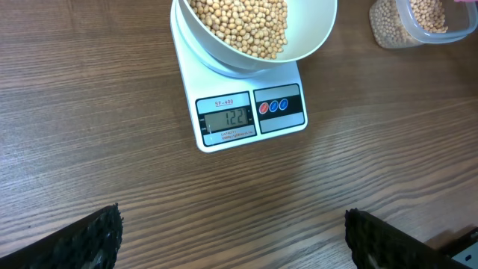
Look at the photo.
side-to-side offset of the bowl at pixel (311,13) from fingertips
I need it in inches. 3.2 in to the right
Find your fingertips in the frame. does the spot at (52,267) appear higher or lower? lower
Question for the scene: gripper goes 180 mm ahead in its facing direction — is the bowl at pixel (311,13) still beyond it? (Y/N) Y
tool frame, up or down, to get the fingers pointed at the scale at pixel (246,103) down
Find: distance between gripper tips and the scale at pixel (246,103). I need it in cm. 21.1 cm
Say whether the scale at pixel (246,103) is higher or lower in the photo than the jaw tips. higher
